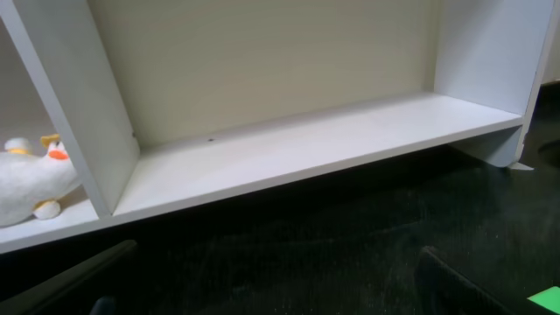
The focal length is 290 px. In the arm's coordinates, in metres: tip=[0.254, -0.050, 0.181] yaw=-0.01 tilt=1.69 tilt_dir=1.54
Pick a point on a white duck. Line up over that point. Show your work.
White duck: pixel (38, 178)
Where the gripper would land: below the picture
Gap right in the picture ≈ -0.273 m
Gap up in the picture ≈ 0.161 m
Picture right, in the arm's axes = (cos(yaw), sin(yaw)) = (cos(-0.01), sin(-0.01)) = (1.000, -0.010)
Picture up, in the arm's axes = (-sin(yaw), cos(yaw)) = (0.010, 1.000)
Move = gap right × picture right + gap up × picture up = -0.273 × (1.000, -0.010) + 0.161 × (0.010, 1.000) = (-0.271, 0.164) m
Target = tip + move = (0.254, -0.050) + (-0.271, 0.164) = (-0.017, 0.114) m
Length of the move = √((-0.271)² + 0.164²) = 0.317 m
Already lined up (within 0.02 m)? 0.317 ≥ 0.02, so no
